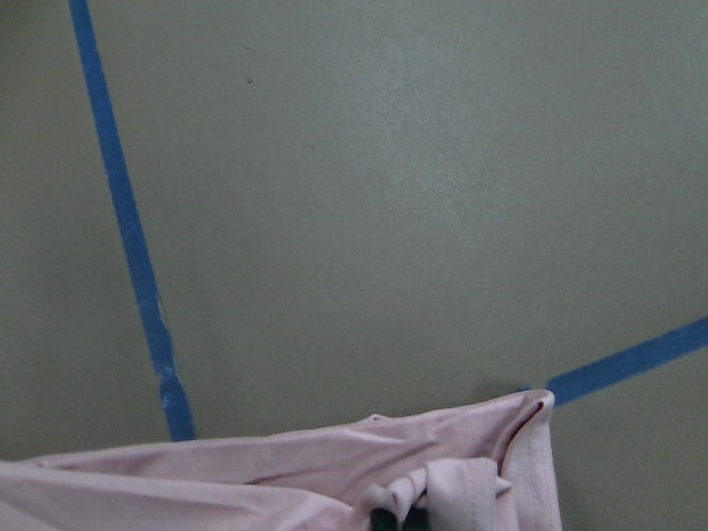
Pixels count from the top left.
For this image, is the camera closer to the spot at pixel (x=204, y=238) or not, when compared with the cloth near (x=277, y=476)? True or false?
False.

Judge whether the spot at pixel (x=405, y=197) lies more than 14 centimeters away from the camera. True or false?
True.

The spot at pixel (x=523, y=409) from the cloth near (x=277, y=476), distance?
Roughly 9.5 centimeters.

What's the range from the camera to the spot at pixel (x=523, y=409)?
Roughly 18.8 centimeters.

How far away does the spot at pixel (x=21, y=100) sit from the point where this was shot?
Roughly 26.4 centimeters.

